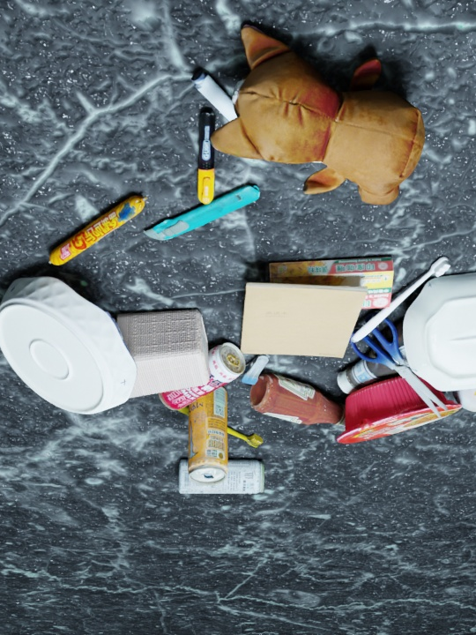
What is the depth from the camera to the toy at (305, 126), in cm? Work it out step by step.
Edge pixels: (235, 99), (421, 150)
Actual span across the line of sight: about 18.8 cm
Span in pixels = sqrt((421 - 235)^2 + (150 - 99)^2) = 193 px
Focal length: about 810 px
Depth = focal length * actual span / span in pixels = 810 * 18.8 / 193 = 78.9 cm
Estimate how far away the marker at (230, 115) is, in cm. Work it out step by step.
Edge pixels: (201, 67), (243, 157)
Actual span across the line of sight: about 10.2 cm
Span in pixels = sqrt((243 - 201)^2 + (157 - 67)^2) = 99 px
Depth = focal length * actual span / span in pixels = 810 * 10.2 / 99 = 83.5 cm
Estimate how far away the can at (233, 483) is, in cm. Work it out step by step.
Edge pixels: (178, 476), (264, 476)
Actual span across the line of sight: about 15.0 cm
Span in pixels = 264 - 178 = 86 px
Depth = focal length * actual span / span in pixels = 810 * 15.0 / 86 = 141.3 cm
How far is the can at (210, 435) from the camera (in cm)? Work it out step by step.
Edge pixels: (208, 393), (208, 483)
Actual span across the line of sight: about 13.3 cm
Span in pixels = 483 - 393 = 90 px
Depth = focal length * actual span / span in pixels = 810 * 13.3 / 90 = 119.7 cm
